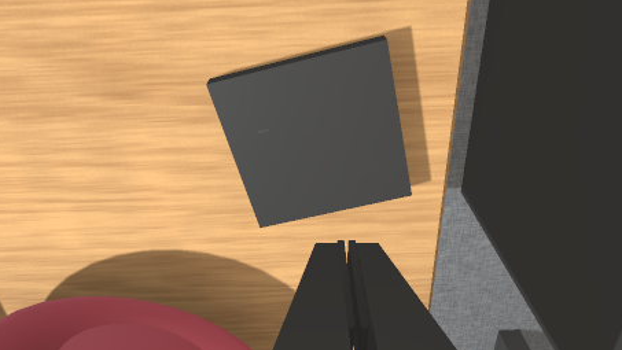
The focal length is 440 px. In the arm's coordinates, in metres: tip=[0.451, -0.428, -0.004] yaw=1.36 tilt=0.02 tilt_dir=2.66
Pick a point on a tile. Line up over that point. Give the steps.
Tile: pixel (315, 132)
Spot straight below the gripper: (330, 145)
Error right in the image ≈ -0.006 m
Error up in the image ≈ 0.006 m
Image right, in the arm's axes = (cos(yaw), sin(yaw)) = (cos(1.36), sin(1.36)) = (0.209, 0.978)
Image up, in the arm's axes = (-sin(yaw), cos(yaw)) = (-0.978, 0.209)
Move = error right · image right + error up · image up = -0.006 · (0.209, 0.978) + 0.006 · (-0.978, 0.209) = (-0.007, -0.005) m
New position = tip + move = (0.451, -0.428) + (-0.007, -0.005) = (0.444, -0.433) m
Distance to move = √((-0.007)² + (-0.005)²) = 0.009 m
Lined up already (within 0.02 m)? 0.009 < 0.02, so yes
